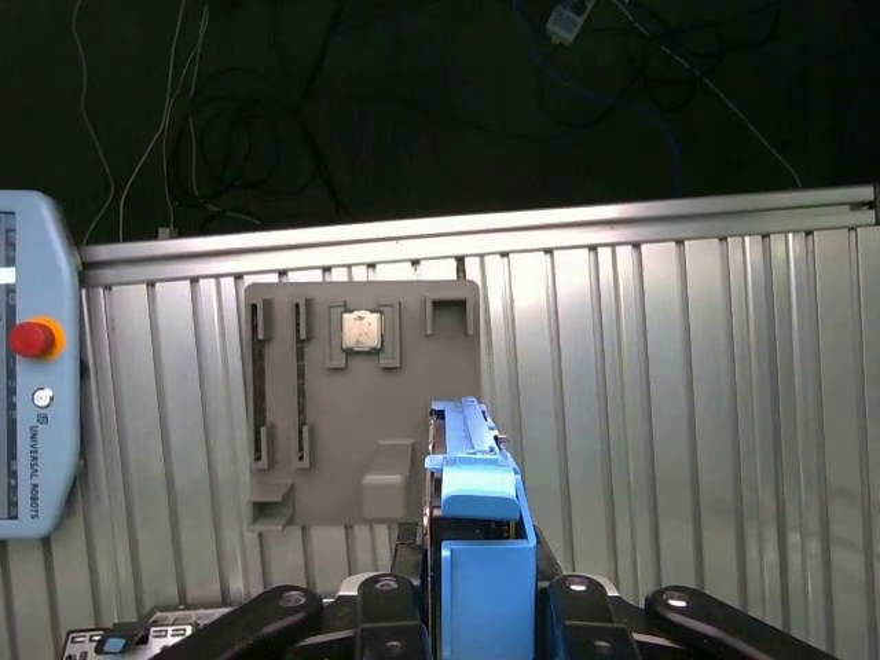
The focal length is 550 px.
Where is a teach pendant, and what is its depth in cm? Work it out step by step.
Location: (28, 414)
Edge pixels: (40, 193), (40, 538)
Span in the image = 538 − 193 = 345 px
True span ≈ 29.3 cm
Depth = focal length × true span / span in the image = 550 × 29.3 / 345 = 46.7 cm
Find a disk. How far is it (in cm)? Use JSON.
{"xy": [475, 475], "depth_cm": 12.5}
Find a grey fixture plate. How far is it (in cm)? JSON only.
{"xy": [360, 399], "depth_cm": 48.4}
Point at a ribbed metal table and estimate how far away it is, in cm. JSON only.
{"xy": [660, 414], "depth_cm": 49.8}
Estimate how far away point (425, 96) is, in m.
1.317
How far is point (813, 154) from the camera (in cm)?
134.3
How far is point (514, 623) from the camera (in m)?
0.113
